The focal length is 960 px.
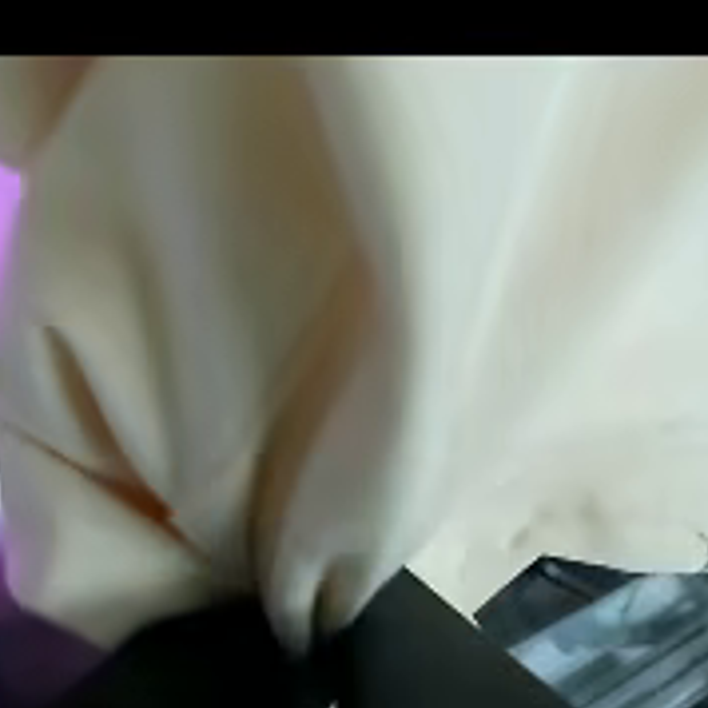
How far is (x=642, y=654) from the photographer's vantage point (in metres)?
0.441

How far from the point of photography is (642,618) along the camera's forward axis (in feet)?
1.348

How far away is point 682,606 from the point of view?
436mm

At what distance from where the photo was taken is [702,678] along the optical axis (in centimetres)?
47.8

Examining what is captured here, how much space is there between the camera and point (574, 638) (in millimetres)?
378

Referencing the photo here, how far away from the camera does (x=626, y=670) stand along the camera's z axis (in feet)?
1.451
